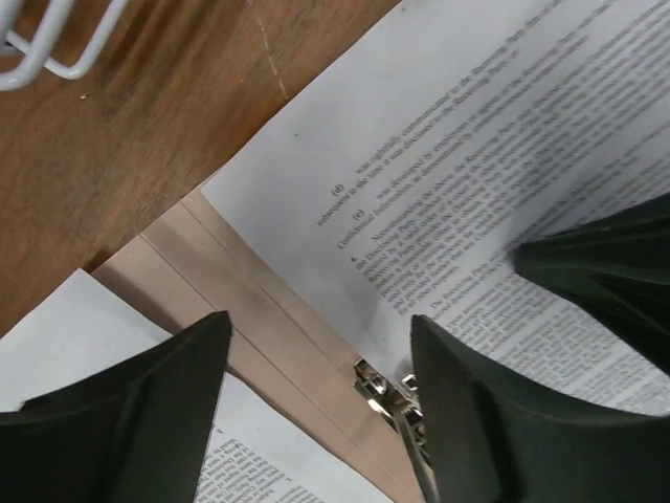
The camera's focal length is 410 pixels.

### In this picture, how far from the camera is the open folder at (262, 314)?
About 17.4 centimeters

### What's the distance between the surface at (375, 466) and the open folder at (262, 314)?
About 10.6 centimeters

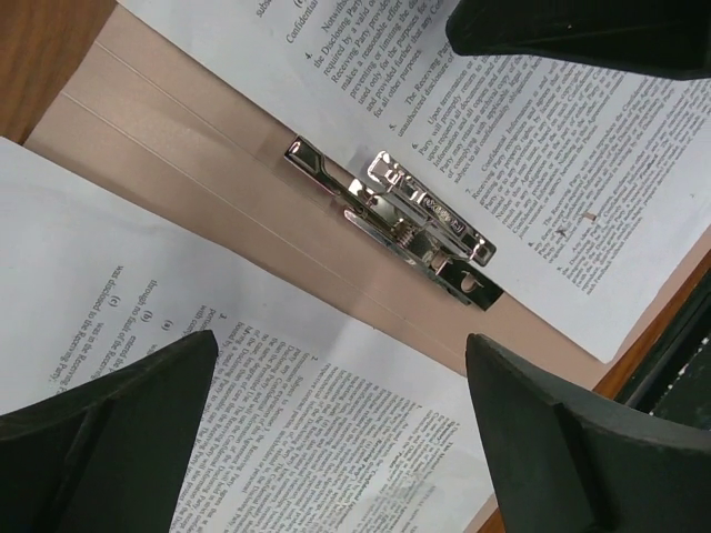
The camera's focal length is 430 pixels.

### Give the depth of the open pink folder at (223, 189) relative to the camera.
About 17.0 centimeters

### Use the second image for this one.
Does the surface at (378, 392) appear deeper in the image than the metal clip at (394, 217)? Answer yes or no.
Yes

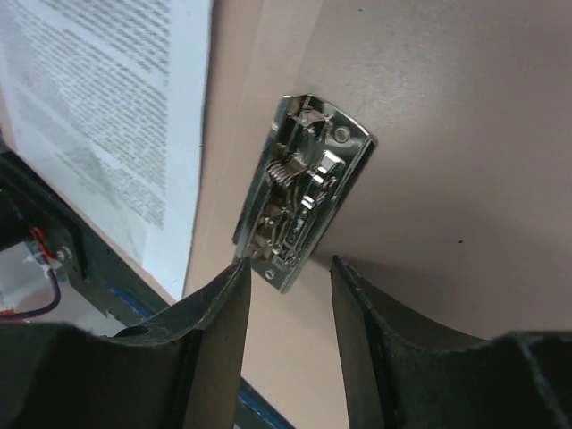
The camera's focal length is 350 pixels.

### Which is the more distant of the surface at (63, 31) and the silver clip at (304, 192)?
The surface at (63, 31)

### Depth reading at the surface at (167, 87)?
About 15.9 centimeters

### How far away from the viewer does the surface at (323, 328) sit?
About 17.6 centimeters

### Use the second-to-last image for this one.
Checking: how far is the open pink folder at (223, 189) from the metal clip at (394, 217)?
About 7.3 centimeters

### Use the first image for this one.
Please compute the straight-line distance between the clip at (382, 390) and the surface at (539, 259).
About 9.2 centimeters

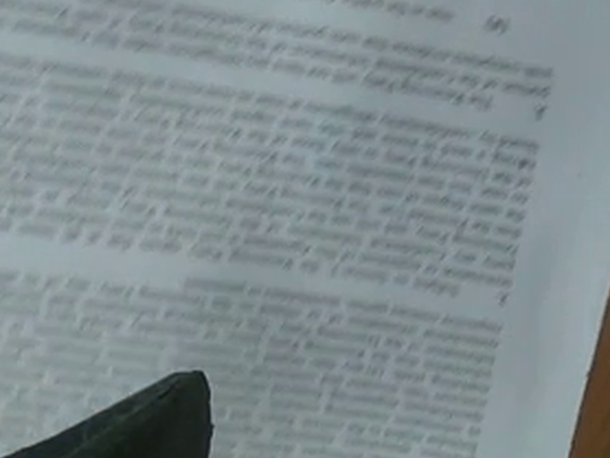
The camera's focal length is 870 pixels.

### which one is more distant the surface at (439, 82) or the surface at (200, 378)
The surface at (439, 82)

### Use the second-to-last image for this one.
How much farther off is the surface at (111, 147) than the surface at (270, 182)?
About 7.3 centimeters

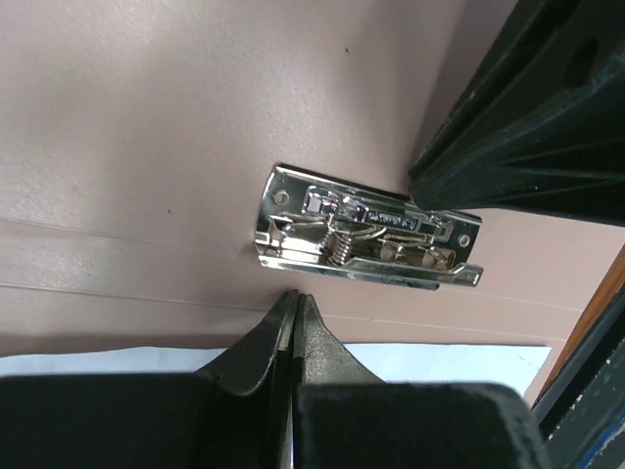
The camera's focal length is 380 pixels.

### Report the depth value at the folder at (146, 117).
About 11.2 centimeters

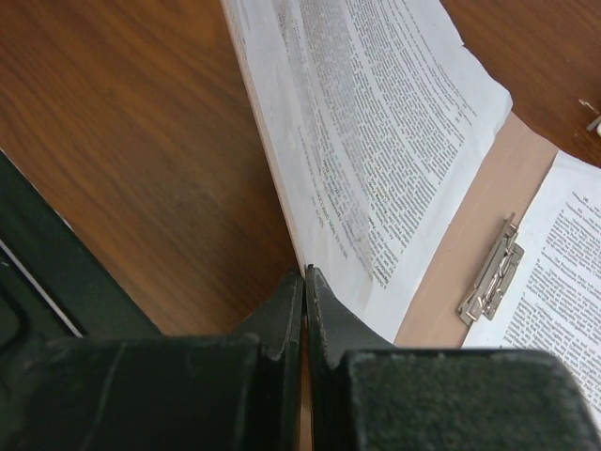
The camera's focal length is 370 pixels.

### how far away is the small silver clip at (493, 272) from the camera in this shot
About 28.0 centimeters

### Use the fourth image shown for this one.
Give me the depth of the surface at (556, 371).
About 22.2 centimeters

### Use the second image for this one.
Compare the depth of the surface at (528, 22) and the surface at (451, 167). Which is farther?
The surface at (451, 167)

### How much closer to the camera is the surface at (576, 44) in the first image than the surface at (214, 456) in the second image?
5.4 centimeters

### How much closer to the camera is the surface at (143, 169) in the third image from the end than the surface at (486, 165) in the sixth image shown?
9.8 centimeters

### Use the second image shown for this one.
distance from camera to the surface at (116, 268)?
About 16.6 centimeters

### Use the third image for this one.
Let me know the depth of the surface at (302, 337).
About 19.1 centimeters

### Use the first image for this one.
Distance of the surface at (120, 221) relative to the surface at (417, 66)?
About 12.5 centimeters

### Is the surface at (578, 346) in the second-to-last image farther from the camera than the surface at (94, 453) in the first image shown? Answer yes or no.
Yes

